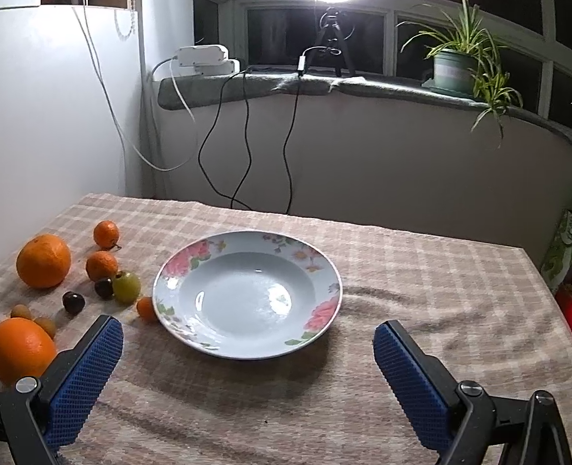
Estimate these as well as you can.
For this image, determine the depth of the surface at (401, 293). Roughly is fine. Tell me briefly. 33cm, roughly.
Depth check: which is nearer the camera, the surface at (395, 205) or the surface at (250, 61)? Tell me briefly. The surface at (395, 205) is nearer.
What is the distance between the surface at (395, 205) and the surface at (331, 42), measured point to point? Roughly is fine. Tell me briefly. ~44cm
How far is the surface at (250, 61) located from the surface at (375, 49)? Roughly is fine. Tell me briefly. It's about 59cm.
Which one is closer to the lens, the surface at (91, 133) or the surface at (342, 45), in this image? Tell me briefly. The nearer one is the surface at (91, 133).
